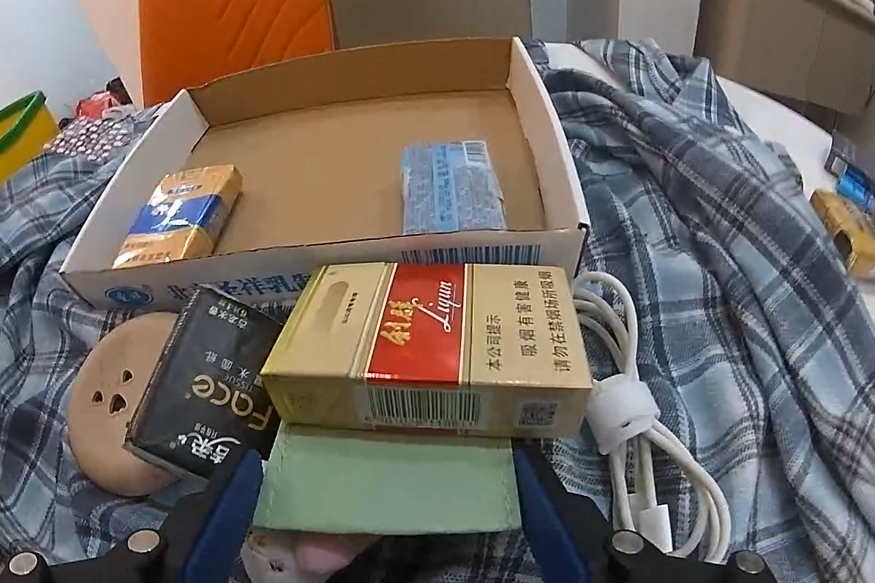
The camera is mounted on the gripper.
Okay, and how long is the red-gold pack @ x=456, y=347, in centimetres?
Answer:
8.5 cm
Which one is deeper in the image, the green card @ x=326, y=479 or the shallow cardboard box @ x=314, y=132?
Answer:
the shallow cardboard box
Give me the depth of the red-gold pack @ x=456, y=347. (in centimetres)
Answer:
11.8 cm
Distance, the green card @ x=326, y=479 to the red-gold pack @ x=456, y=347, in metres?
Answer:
0.050 m
